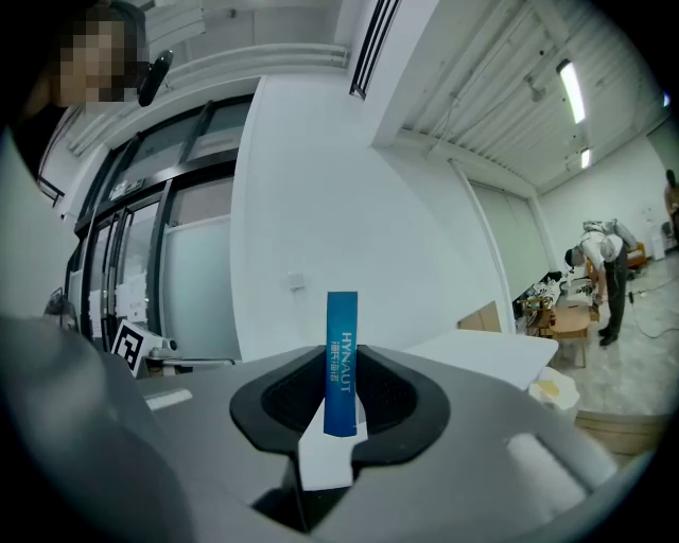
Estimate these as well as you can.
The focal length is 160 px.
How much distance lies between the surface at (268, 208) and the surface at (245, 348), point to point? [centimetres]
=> 85 centimetres
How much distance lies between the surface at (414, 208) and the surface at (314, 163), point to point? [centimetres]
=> 89 centimetres
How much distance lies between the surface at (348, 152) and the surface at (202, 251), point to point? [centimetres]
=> 154 centimetres
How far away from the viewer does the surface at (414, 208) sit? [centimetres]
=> 122 centimetres
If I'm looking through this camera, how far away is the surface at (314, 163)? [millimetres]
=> 1126 millimetres
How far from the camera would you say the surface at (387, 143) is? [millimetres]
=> 1294 millimetres
